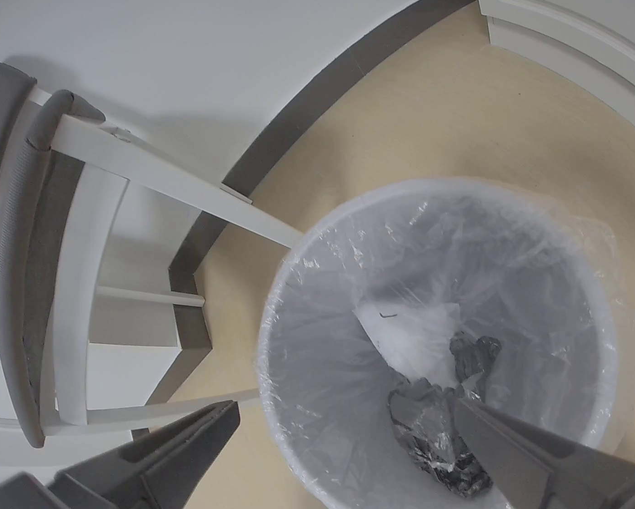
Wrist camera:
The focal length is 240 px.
**Question:** distance camera the spot at (432, 98)
Use centimeters. Just the number.
**Answer:** 42.5

**Question:** Roughly how much farther back than the spot at (330, 471) is the spot at (324, 405)? Use centimeters. Just the number.
**Answer:** 4.2

**Question:** does the spot at (203, 280) sit further than 100 centimetres away from the lens
**Answer:** no

**Question:** Tell me the distance from the camera to the spot at (287, 373). Use centimeters. Just the number.
**Answer:** 17.0

**Question:** Can you tell if the spot at (432, 481) is more than 6 centimetres away from the camera?
**Answer:** yes

**Question:** camera to the spot at (500, 139) distance pls
Use centimeters. Just the number.
**Answer:** 32.3

**Question:** What's the length of the vector from the spot at (432, 98) to the spot at (203, 280)? Use centimeters. Just the number.
**Answer:** 78.9

